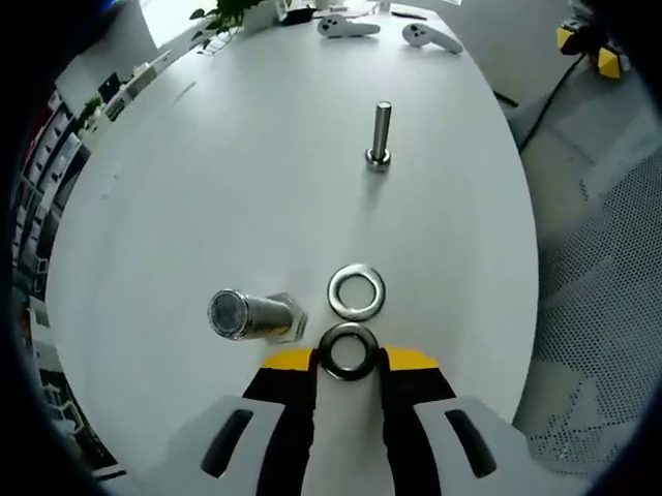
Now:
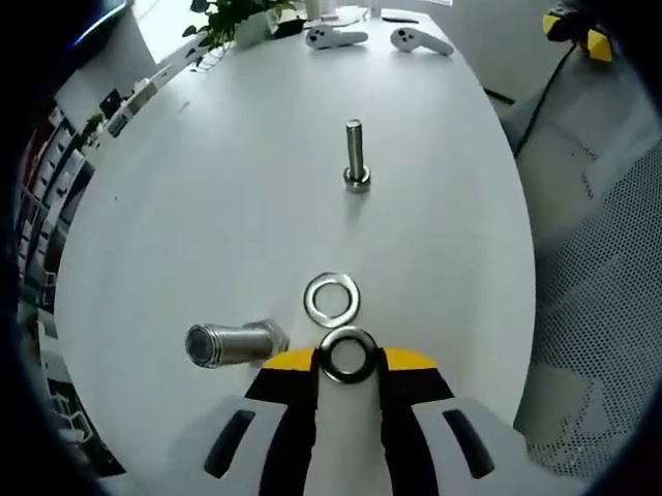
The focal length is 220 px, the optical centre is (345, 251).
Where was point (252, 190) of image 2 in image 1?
[268, 167]
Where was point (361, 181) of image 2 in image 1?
[382, 161]
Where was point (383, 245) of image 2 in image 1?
[401, 223]
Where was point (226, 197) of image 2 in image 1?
[238, 173]
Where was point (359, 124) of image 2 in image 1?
[389, 106]
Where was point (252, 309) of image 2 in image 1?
[268, 285]
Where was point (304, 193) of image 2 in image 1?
[322, 171]
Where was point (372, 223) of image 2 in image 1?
[391, 202]
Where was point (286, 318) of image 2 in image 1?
[304, 293]
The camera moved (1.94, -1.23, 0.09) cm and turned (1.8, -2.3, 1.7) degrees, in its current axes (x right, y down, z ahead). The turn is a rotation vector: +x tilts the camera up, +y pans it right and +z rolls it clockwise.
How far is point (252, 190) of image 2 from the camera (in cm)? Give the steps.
Match in image 1: (268, 167)
Lens distortion: too large to triangulate
Depth ~ 17.7 cm
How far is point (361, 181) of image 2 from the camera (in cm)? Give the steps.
Match in image 1: (382, 161)
Lens distortion: too large to triangulate
Depth ~ 15.6 cm
